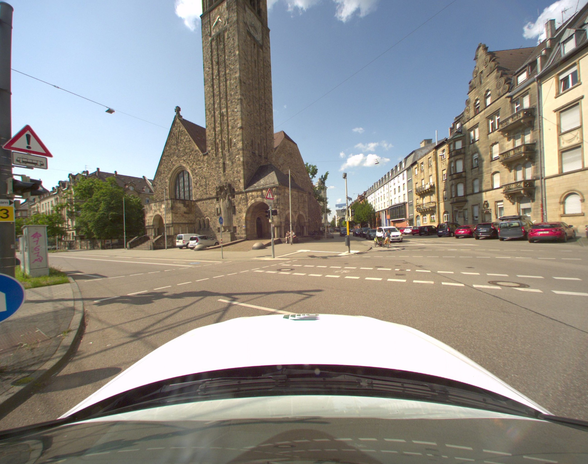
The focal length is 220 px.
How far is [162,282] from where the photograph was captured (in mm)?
7476

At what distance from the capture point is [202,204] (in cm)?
3246

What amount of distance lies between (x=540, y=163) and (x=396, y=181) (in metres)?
42.5

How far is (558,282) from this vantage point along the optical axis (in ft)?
18.4

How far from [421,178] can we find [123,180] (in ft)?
279

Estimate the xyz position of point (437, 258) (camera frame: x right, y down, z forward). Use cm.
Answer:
(685, 136, 1080)

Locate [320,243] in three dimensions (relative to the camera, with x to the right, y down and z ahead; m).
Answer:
(2.36, 1.32, 23.62)

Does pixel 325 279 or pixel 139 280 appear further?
pixel 139 280

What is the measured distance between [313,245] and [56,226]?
43992mm

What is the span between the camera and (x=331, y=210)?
243 ft

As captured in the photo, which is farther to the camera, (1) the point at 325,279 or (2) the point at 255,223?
(2) the point at 255,223

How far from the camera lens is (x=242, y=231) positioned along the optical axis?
28568 millimetres

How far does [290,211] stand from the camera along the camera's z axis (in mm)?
27293

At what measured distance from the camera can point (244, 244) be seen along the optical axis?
25.1 metres

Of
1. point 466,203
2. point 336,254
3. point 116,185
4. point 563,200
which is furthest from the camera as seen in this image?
point 116,185

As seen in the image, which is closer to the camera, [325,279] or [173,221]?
[325,279]

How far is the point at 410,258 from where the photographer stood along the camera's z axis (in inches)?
445

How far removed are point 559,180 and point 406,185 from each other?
3661 centimetres

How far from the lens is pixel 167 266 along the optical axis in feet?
38.9

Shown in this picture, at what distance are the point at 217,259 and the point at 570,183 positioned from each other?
30454 millimetres

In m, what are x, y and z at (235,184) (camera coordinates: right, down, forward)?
(-8.27, -5.94, 28.94)

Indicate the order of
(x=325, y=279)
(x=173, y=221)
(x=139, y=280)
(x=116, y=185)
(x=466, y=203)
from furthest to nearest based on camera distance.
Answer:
(x=116, y=185), (x=466, y=203), (x=173, y=221), (x=139, y=280), (x=325, y=279)

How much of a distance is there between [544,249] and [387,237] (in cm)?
889
